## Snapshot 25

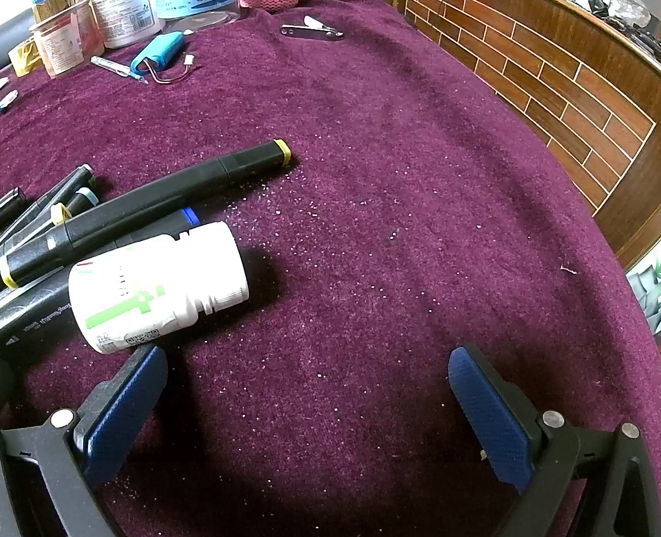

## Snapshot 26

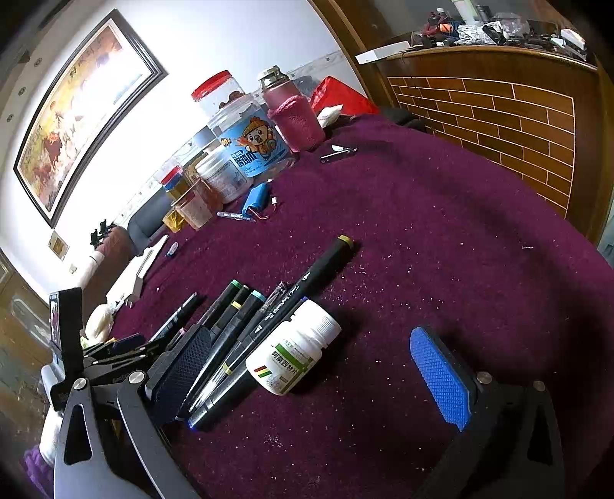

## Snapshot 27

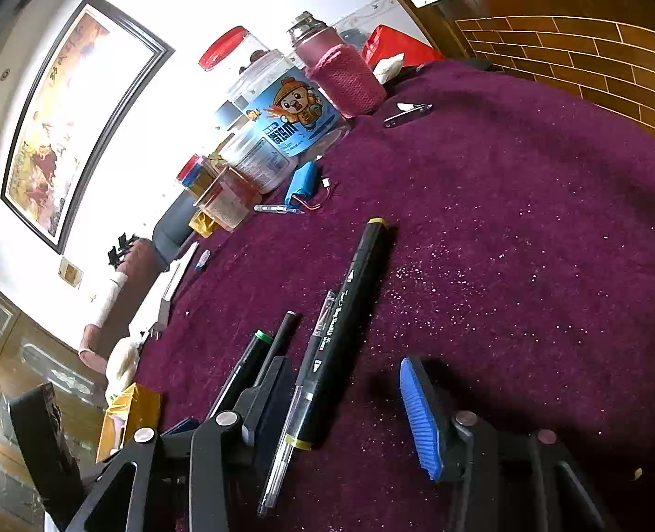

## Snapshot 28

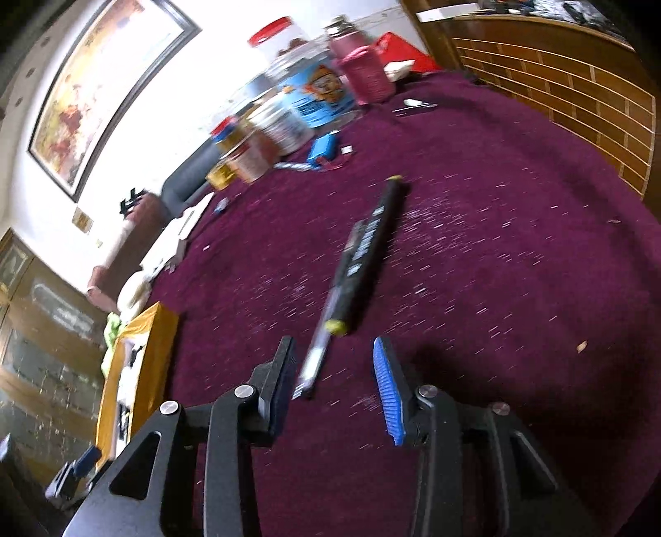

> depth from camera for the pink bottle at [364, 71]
Around 31.1 centimetres.
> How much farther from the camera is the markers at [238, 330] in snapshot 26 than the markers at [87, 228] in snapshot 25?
8.3 centimetres.
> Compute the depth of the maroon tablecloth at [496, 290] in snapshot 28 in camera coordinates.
Around 12.9 centimetres.
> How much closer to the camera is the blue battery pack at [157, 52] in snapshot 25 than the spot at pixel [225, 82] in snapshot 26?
9.0 centimetres.
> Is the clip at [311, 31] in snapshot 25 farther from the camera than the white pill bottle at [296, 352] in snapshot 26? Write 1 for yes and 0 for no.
1
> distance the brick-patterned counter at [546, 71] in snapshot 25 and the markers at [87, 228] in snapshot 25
Around 85.4 centimetres.
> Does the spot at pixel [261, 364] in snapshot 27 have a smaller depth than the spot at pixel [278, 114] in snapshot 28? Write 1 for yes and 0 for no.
1
